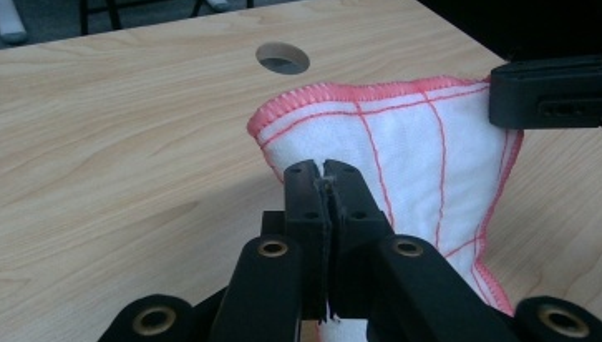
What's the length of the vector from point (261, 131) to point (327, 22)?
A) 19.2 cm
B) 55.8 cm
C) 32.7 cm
C
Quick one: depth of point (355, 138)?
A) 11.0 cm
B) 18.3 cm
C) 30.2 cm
A
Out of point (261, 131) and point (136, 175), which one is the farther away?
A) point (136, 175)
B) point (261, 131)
A
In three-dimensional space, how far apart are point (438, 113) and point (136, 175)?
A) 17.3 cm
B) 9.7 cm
A
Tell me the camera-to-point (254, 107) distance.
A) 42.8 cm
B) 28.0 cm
B
